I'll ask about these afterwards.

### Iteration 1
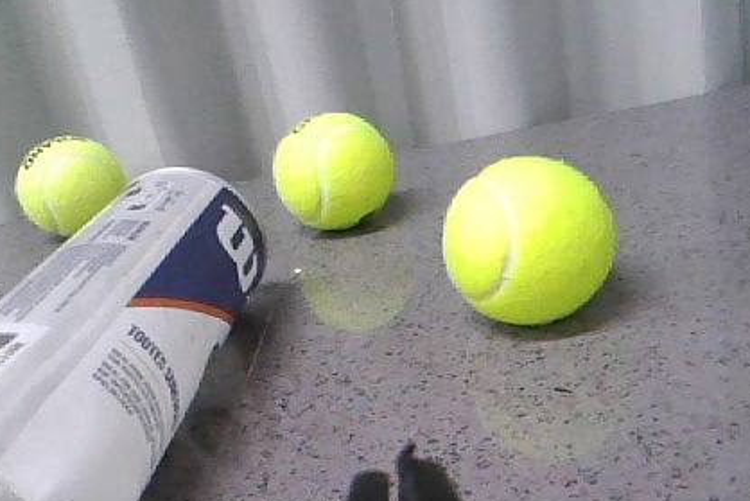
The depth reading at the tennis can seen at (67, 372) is 25.3 centimeters.

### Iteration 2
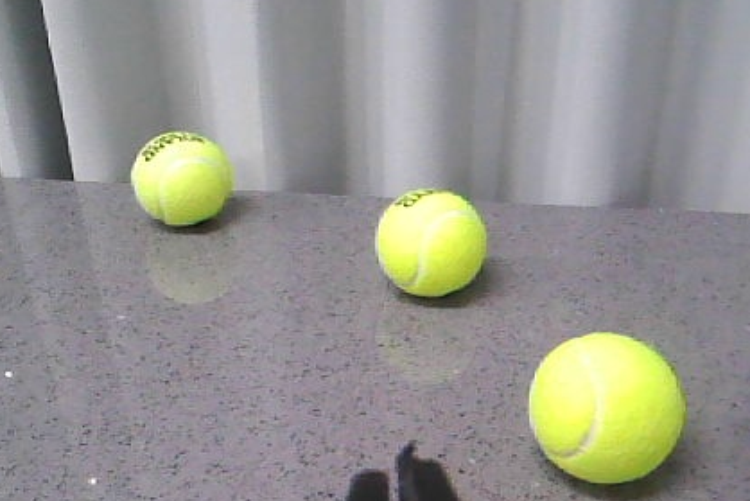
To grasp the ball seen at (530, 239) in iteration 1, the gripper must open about 6.6 centimeters.
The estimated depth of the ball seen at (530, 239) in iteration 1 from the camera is 31.5 centimeters.
